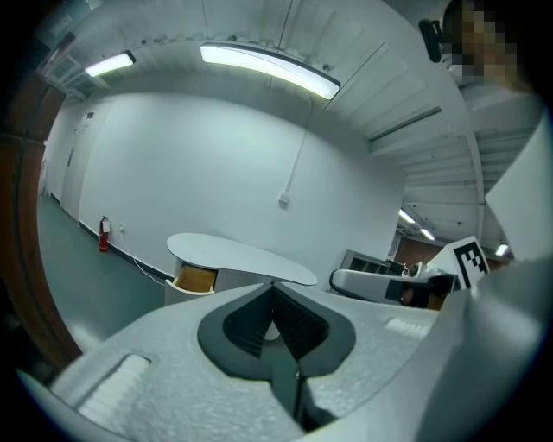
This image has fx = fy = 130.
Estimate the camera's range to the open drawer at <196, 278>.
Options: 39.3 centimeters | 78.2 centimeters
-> 78.2 centimeters
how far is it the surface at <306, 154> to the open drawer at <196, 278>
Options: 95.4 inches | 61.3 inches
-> 61.3 inches
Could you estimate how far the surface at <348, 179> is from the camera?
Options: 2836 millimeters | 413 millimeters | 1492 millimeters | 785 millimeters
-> 1492 millimeters
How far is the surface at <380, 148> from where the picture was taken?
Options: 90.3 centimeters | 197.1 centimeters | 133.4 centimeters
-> 133.4 centimeters
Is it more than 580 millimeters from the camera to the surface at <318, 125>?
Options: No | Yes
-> Yes
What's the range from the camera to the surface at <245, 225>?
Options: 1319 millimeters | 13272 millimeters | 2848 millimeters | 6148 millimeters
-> 1319 millimeters
